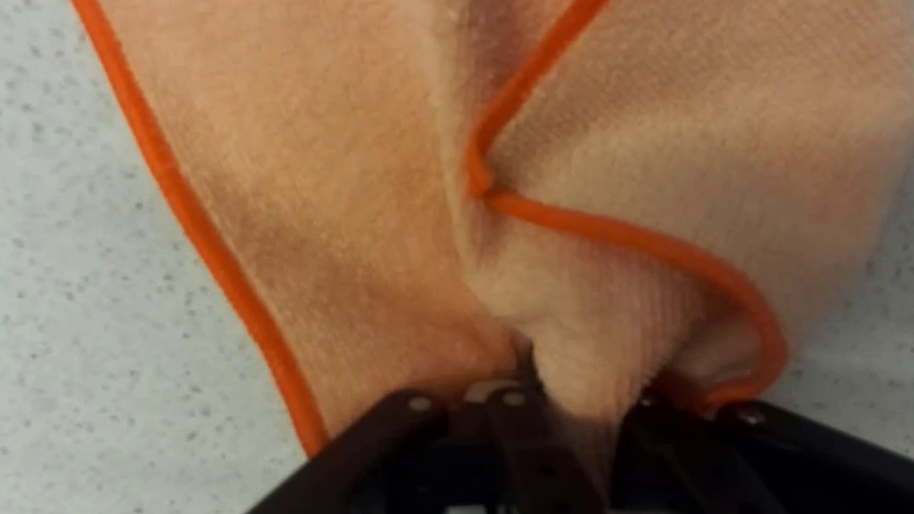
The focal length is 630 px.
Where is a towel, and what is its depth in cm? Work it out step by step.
Location: (345, 153)
Edges: (187, 235), (877, 235)
Size in pixels = 877 - 187 = 690 px
Actual size: about 16.3 cm
Depth = focal length * actual size / size in pixels = 630 * 16.3 / 690 = 14.9 cm
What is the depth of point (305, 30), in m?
0.130
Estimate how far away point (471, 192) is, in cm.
13.8
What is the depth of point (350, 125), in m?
0.135
